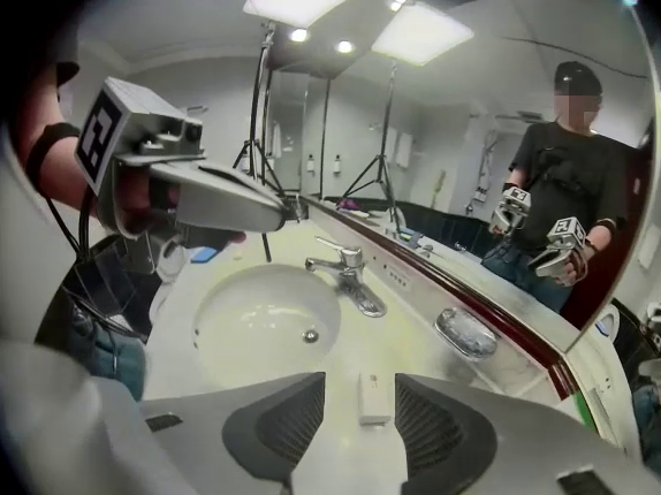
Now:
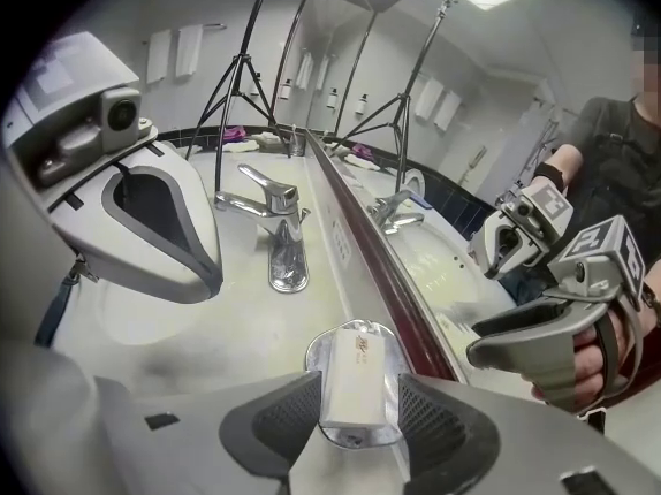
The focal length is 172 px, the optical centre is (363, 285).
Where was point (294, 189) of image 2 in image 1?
[360, 249]
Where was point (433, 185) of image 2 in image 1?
[410, 215]
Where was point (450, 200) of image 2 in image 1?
[428, 223]
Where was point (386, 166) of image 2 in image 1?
[369, 210]
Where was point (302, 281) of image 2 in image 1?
[383, 306]
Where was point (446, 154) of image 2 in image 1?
[413, 186]
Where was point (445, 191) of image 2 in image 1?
[421, 217]
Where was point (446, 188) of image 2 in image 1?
[421, 214]
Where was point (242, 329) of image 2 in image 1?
[367, 344]
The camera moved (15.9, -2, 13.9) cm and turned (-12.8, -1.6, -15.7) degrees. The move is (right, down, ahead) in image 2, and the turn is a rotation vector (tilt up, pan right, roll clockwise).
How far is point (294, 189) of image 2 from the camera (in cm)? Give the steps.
Match in image 1: (360, 249)
Lens distortion: too large to triangulate
Depth ≈ 25.7 cm
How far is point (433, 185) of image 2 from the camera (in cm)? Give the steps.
Match in image 1: (410, 215)
Lens distortion: too large to triangulate
Depth ≈ 167.2 cm
